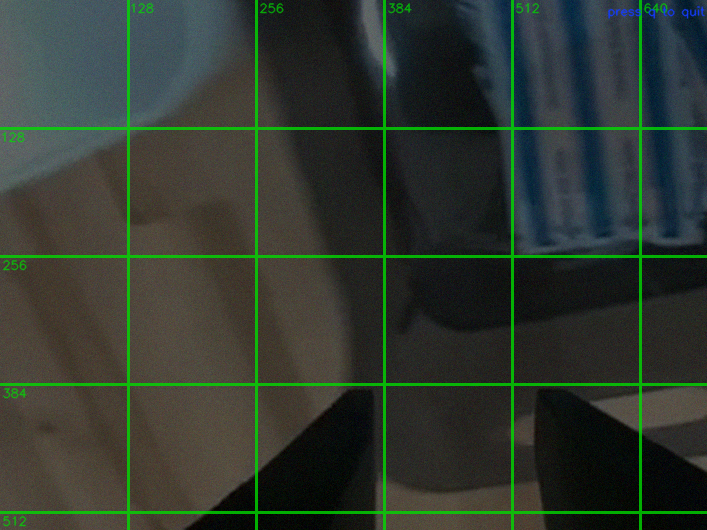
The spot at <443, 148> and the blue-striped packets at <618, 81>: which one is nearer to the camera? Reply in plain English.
Between the spot at <443, 148> and the blue-striped packets at <618, 81>, the one more in the foreground is the blue-striped packets at <618, 81>.
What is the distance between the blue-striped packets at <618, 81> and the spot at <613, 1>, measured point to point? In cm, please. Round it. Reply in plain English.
Going straight from the blue-striped packets at <618, 81> to the spot at <613, 1> covers 2 centimetres.
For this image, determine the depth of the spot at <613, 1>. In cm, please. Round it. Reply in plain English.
Looking through the camera, the spot at <613, 1> is about 20 centimetres away.
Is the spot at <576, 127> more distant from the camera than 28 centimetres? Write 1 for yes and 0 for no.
0
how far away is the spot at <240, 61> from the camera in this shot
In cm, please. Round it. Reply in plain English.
The distance between the camera and the spot at <240, 61> comes out to 26 centimetres.
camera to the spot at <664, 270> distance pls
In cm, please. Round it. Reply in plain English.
In this image, the depth of the spot at <664, 270> is roughly 25 centimetres.
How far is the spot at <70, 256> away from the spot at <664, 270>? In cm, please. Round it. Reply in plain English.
The spot at <664, 270> lies at a distance from the spot at <70, 256> of about 22 centimetres.
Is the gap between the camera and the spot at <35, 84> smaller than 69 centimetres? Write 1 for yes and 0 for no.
1
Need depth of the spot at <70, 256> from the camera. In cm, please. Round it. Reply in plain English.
From the lens, the spot at <70, 256> is about 30 centimetres away.
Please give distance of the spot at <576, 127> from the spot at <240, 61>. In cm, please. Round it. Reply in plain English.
Measured in 3D, the distance from the spot at <576, 127> to the spot at <240, 61> is 11 centimetres.
